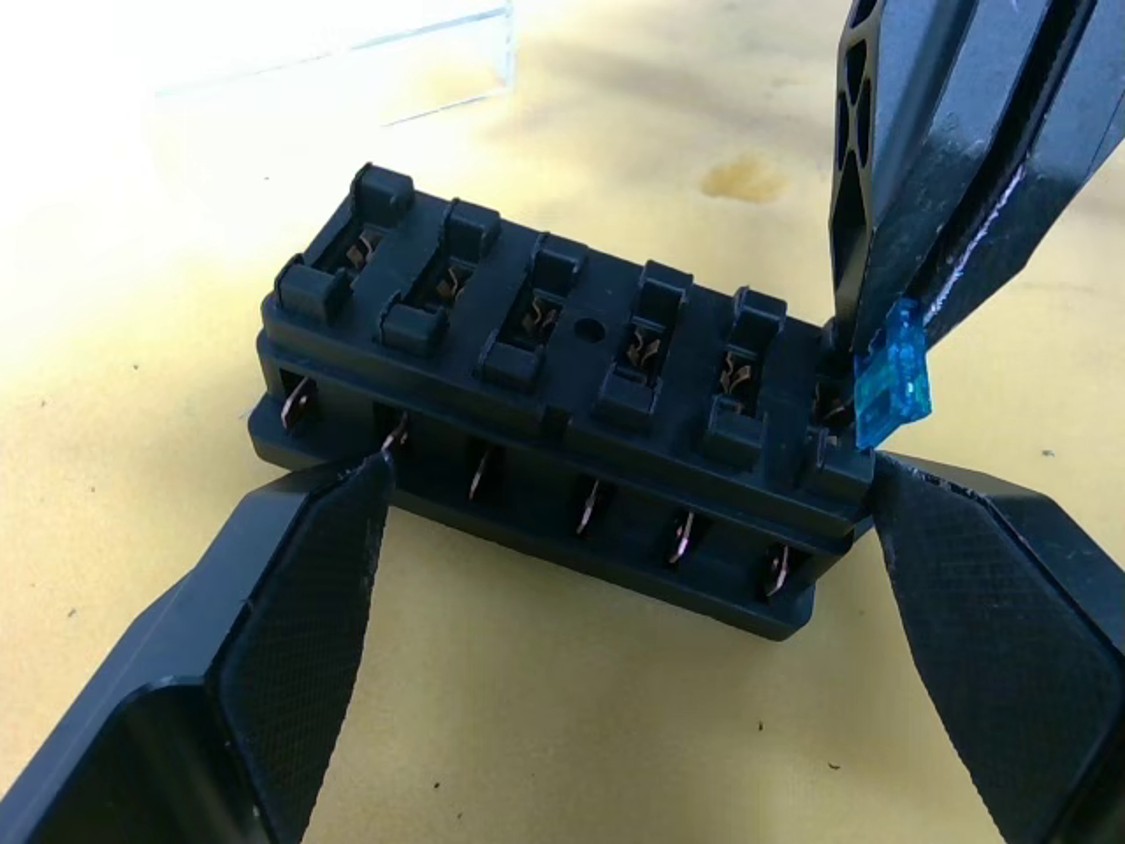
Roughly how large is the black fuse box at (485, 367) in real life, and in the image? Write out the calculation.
Actual span ≈ 8.9 cm
Edges: (271, 292), (862, 499)
Span in pixels = √((862 - 271)² + (499 - 292)²) = 626 px
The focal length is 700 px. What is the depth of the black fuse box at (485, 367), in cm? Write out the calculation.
Depth = focal length × actual span / span in pixels = 700 × 8.9 / 626 = 10.0 cm
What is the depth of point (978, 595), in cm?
7.4
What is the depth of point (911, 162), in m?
0.08
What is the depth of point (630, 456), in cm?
10.2
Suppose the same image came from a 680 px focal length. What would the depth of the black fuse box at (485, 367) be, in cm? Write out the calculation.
Depth = focal length × actual span / span in pixels = 680 × 8.9 / 626 = 9.7 cm
